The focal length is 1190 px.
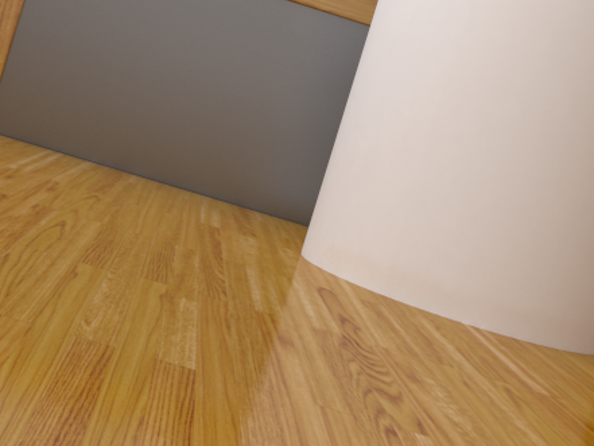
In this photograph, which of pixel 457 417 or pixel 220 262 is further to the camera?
pixel 220 262

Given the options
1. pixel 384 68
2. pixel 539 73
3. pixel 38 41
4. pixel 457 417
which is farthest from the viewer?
pixel 38 41

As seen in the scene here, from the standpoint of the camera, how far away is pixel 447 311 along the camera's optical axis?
1.42 m

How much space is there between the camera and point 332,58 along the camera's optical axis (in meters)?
2.04

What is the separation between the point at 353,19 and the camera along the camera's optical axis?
2.03m

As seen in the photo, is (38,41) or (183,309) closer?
(183,309)

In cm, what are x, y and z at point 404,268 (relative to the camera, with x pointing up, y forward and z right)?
(-5, 143, 13)

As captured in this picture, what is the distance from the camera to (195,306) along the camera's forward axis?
993mm

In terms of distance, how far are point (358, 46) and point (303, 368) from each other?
1.23 m

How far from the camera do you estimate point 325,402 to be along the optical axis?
2.61 feet

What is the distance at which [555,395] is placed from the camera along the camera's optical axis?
3.62 feet

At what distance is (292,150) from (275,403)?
1.32 meters

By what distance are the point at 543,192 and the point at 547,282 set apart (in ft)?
0.35

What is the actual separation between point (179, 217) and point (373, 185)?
0.93ft

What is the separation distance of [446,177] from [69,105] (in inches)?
32.9

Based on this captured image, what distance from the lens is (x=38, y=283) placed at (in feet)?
2.92

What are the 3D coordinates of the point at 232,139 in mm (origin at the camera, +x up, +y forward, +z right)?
(143, 2041, -111)

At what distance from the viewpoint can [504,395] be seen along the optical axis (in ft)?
3.36

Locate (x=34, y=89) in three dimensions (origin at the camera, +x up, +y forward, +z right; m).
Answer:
(0.22, 2.01, -0.44)

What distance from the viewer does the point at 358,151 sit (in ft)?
4.93

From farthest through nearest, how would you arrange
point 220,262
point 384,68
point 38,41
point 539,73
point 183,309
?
point 38,41
point 384,68
point 539,73
point 220,262
point 183,309

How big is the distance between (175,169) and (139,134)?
86mm

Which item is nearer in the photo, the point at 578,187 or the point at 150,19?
the point at 578,187
